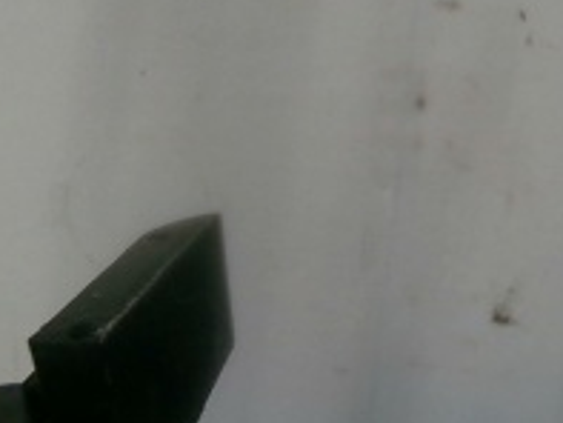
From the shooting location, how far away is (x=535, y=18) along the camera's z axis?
185mm

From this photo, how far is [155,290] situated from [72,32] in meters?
0.161

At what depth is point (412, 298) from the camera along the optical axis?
7.99 inches

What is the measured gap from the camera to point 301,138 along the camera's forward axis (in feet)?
0.673

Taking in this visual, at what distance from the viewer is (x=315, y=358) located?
0.213 metres

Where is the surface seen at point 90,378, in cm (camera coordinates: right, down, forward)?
(-2.0, 1.8, 7.0)

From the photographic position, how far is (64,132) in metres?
0.223

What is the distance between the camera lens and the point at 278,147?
20.7 centimetres

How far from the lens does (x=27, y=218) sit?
229mm

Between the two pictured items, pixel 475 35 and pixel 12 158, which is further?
pixel 12 158

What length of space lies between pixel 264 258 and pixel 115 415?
0.467ft

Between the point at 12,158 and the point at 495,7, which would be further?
the point at 12,158

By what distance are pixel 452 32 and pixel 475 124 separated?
0.030 meters

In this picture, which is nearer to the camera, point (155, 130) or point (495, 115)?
point (495, 115)

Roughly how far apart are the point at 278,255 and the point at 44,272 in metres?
0.082

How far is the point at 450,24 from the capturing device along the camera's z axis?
0.191 m

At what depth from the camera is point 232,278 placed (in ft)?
0.708

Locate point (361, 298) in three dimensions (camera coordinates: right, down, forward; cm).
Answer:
(2.7, 2.9, 20.7)

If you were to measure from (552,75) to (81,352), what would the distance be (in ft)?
0.550

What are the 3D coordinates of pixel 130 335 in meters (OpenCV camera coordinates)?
(-0.017, 0.014, 0.074)

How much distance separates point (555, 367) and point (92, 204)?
0.166 metres
